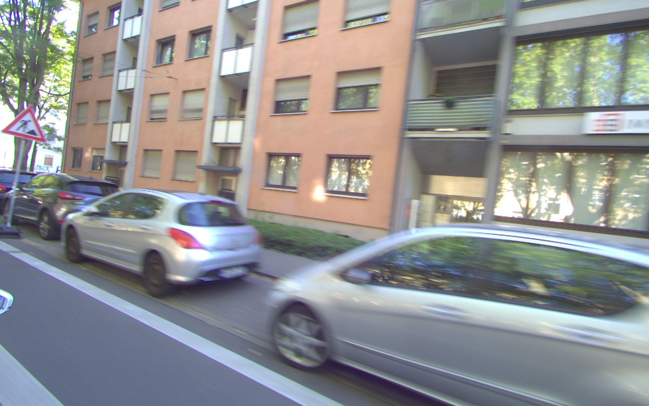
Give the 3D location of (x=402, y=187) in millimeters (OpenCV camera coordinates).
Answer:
(2358, -744, 10343)

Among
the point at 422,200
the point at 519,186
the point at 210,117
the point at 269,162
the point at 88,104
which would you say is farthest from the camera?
the point at 88,104

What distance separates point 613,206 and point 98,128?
2517 centimetres

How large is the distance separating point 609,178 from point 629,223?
1127mm

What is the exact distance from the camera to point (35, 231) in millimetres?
8732

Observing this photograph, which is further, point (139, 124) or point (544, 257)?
point (139, 124)

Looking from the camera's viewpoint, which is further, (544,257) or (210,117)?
(210,117)

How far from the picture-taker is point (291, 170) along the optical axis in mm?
13361

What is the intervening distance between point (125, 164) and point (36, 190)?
10993mm

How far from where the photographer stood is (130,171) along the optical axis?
59.9 feet

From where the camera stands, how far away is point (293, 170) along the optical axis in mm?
13338

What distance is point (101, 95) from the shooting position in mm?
20751

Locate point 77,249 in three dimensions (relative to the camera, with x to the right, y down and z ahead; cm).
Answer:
(-452, 65, 607)

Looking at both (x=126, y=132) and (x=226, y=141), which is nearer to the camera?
(x=226, y=141)

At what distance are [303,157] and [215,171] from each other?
481 centimetres

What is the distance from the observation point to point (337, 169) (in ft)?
40.3

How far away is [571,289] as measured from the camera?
3430 mm

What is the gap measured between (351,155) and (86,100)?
20249 millimetres

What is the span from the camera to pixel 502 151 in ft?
30.0

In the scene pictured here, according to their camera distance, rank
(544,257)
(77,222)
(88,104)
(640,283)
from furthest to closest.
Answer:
(88,104), (77,222), (640,283), (544,257)

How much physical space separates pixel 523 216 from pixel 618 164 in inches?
92.2

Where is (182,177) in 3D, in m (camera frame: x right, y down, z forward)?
(-7.09, -1.64, 16.43)

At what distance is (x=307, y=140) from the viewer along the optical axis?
12453 millimetres
